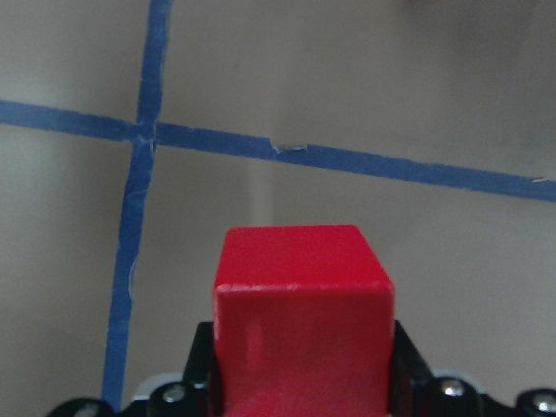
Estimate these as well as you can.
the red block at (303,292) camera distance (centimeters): 13
